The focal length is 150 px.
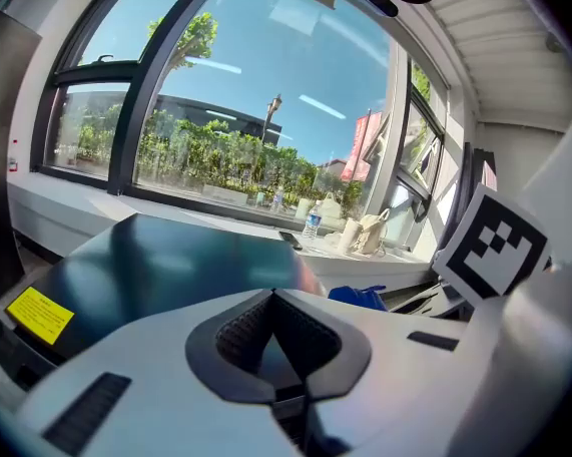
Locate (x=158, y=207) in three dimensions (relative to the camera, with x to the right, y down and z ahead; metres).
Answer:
(-0.592, -0.088, 0.567)

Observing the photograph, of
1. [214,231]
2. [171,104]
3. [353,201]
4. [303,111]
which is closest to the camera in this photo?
[214,231]

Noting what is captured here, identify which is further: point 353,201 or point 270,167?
point 353,201

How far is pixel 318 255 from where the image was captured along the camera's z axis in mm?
696

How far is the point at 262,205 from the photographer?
938 mm

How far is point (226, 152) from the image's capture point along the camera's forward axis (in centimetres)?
74.0

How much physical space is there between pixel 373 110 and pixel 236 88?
3.462 feet

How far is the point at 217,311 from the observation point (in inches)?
2.97

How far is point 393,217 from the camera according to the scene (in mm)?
1524

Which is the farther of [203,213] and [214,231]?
[203,213]

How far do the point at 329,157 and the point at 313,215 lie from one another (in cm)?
54.9

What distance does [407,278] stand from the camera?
1158mm

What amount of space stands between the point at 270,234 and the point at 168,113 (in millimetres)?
859

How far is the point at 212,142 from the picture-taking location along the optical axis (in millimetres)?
691

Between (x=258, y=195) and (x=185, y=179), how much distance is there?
0.439m

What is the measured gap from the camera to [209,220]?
2.131 ft

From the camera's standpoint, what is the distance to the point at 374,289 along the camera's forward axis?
19.4cm

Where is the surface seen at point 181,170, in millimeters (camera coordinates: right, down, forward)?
(-569, -312, 685)

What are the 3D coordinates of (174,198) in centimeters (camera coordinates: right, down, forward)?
(-56.3, -14.4, 64.6)

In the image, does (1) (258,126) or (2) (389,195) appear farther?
(2) (389,195)

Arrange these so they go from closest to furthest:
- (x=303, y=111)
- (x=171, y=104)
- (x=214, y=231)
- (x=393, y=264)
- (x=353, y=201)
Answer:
(x=214, y=231)
(x=171, y=104)
(x=303, y=111)
(x=393, y=264)
(x=353, y=201)

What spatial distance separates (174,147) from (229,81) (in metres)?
0.480

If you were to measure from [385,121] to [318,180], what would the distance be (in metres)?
0.868
